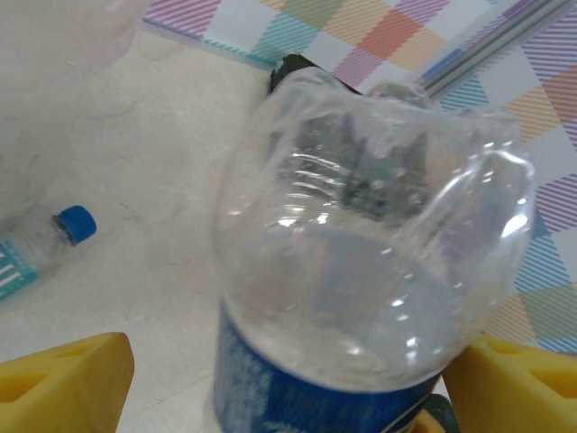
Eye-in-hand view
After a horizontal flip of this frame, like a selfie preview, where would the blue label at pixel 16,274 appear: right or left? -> right
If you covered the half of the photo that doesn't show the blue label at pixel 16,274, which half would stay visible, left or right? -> left
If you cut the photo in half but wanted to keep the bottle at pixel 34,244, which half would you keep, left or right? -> left
